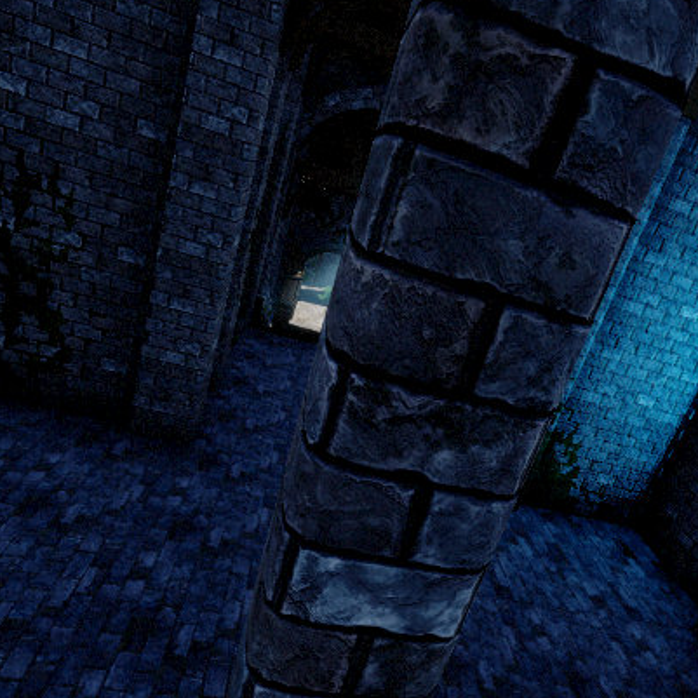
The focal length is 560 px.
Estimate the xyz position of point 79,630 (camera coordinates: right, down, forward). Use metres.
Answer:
(-2.28, 2.45, 4.99)

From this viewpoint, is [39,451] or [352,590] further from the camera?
[39,451]

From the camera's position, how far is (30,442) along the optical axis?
7.43m

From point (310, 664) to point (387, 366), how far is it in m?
0.75

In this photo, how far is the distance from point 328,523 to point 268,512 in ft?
21.0

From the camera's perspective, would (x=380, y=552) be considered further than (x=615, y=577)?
No

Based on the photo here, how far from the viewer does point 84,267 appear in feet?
25.5

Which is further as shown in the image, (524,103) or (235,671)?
(235,671)

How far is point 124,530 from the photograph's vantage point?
249 inches

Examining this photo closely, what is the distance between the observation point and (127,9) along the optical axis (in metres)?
6.91

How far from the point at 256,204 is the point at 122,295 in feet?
8.41

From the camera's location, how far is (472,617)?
20.4ft

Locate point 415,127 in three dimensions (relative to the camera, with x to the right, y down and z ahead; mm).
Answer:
(116, -361, 943)

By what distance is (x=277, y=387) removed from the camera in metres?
11.1

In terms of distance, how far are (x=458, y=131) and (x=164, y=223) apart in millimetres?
6952

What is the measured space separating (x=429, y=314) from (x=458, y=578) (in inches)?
24.5

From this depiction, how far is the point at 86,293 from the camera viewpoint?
310 inches

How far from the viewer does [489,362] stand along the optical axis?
1.04 m

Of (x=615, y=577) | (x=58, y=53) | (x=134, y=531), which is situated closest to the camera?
(x=134, y=531)

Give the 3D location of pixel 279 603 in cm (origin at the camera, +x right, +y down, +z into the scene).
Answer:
(-15, 57, 123)

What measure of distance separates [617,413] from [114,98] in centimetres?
823

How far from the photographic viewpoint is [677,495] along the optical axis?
334 inches

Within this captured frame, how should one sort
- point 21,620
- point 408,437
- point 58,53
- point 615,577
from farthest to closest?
point 615,577 → point 58,53 → point 21,620 → point 408,437
